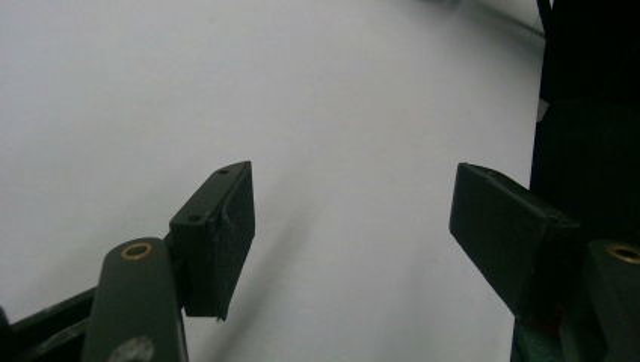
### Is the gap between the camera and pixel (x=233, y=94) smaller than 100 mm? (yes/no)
no

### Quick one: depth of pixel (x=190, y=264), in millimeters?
70 mm

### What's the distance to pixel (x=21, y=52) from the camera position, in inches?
6.7 in

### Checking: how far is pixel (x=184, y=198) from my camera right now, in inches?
6.2 in

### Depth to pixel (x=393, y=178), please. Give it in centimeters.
20.1 cm

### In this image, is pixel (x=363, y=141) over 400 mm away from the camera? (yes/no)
no

